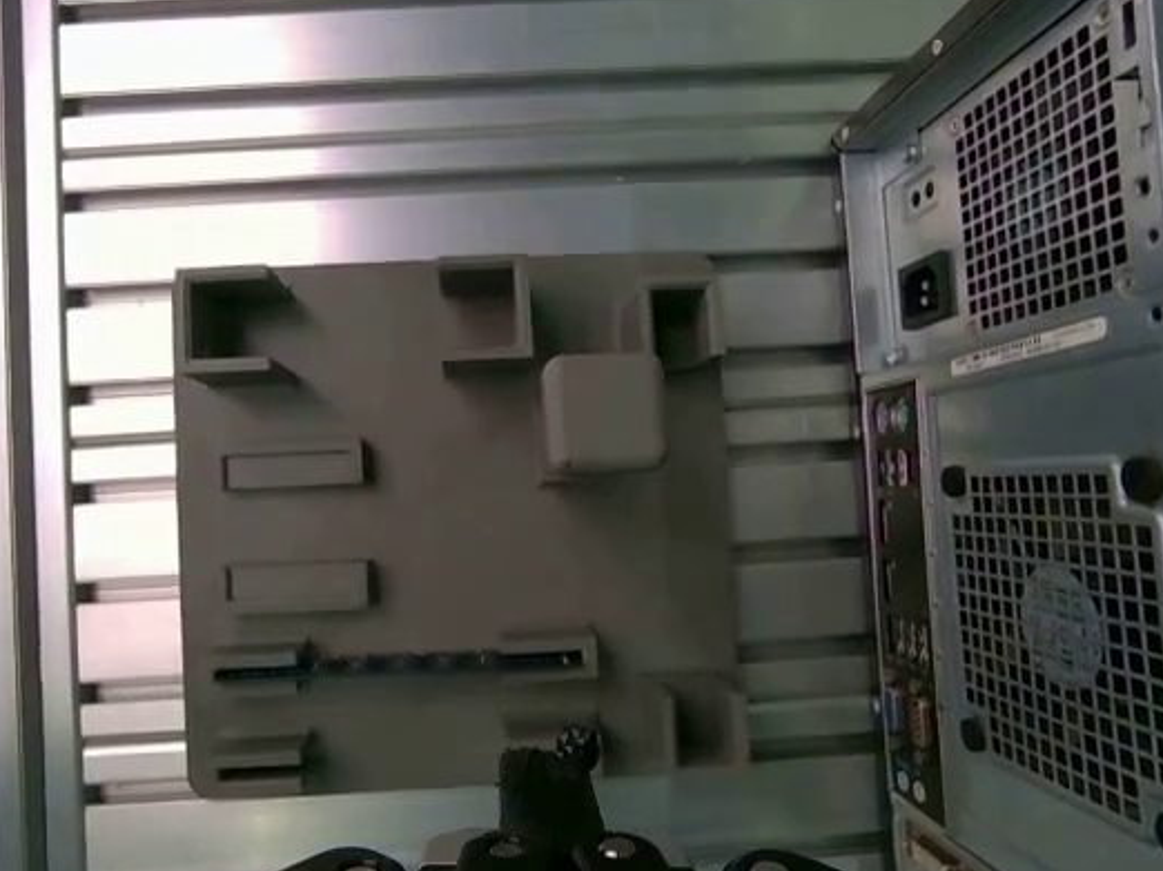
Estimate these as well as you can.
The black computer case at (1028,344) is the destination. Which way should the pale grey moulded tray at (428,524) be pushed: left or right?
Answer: Right.
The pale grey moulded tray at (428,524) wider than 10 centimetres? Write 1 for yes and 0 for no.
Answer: 1
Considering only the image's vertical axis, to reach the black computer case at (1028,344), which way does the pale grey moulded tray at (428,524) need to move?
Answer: Up.
